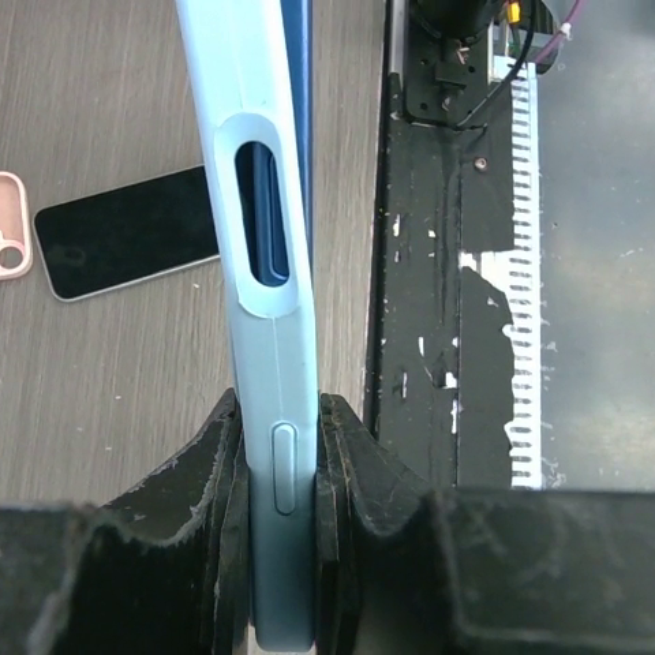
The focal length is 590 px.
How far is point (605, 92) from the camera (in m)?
0.509
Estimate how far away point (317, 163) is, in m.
0.458
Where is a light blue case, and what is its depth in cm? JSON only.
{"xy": [231, 27], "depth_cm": 6.8}
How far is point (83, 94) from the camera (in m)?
0.438
